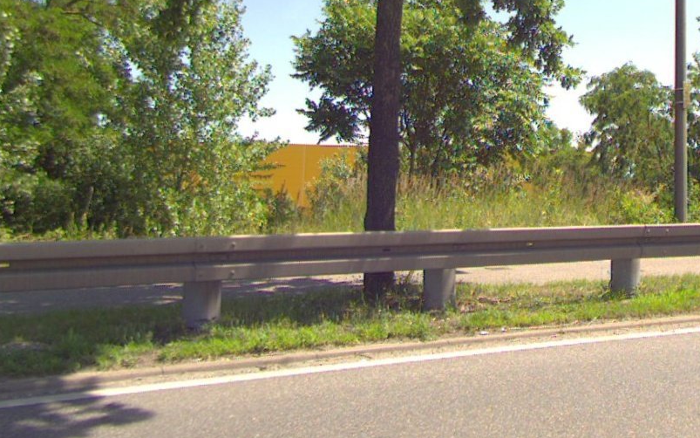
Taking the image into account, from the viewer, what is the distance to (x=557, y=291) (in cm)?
778

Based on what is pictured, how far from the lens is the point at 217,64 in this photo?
45.8ft

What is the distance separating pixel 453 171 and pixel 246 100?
14.2 ft

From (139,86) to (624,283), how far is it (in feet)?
30.9

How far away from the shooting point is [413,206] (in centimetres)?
1437

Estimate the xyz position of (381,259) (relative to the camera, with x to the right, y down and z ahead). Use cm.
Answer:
(26, 30, 679)

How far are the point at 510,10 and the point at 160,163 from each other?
6.72 meters

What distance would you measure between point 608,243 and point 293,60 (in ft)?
38.5

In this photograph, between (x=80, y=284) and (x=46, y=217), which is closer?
(x=80, y=284)

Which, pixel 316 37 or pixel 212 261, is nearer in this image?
pixel 212 261

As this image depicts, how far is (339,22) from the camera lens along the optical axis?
1682cm

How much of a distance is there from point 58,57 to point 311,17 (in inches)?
203

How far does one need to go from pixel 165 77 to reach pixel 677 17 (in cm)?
854

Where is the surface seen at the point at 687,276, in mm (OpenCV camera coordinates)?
(3608, 601, 8879)

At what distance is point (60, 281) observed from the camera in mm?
5965

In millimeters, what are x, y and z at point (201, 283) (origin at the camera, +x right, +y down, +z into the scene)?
(-1047, 431, 6469)

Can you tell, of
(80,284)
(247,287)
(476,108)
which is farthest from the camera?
(476,108)

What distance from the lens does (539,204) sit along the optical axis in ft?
44.5

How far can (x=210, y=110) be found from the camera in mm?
14260

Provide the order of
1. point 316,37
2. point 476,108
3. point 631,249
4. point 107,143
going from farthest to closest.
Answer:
point 316,37 > point 476,108 > point 107,143 > point 631,249

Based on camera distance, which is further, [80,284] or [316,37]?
[316,37]

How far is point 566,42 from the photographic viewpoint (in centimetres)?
909

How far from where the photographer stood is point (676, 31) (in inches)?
498
